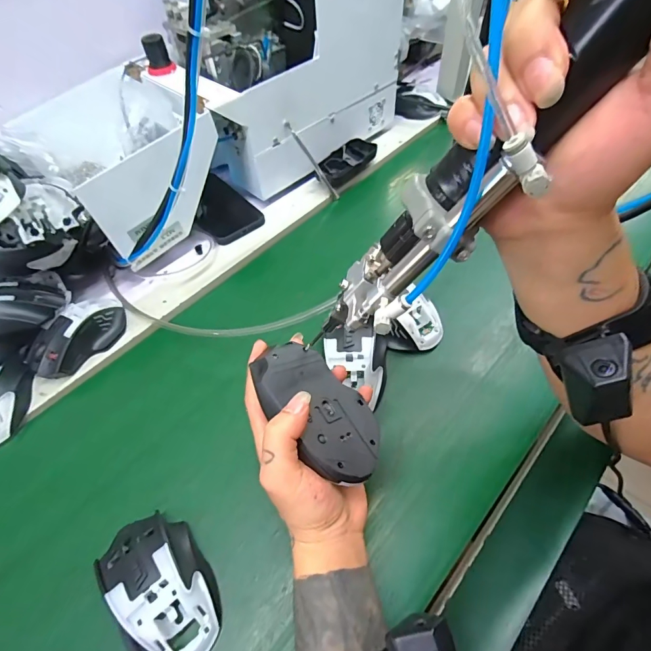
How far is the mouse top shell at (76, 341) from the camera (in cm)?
45.4
